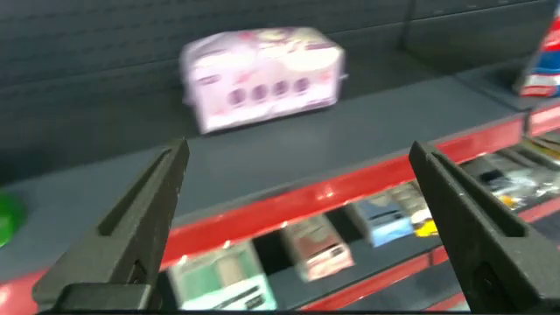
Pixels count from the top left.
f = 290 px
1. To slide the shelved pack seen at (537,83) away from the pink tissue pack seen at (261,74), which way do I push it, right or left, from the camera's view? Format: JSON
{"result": "right"}
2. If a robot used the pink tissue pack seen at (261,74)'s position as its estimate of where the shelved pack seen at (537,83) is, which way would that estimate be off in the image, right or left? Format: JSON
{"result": "left"}
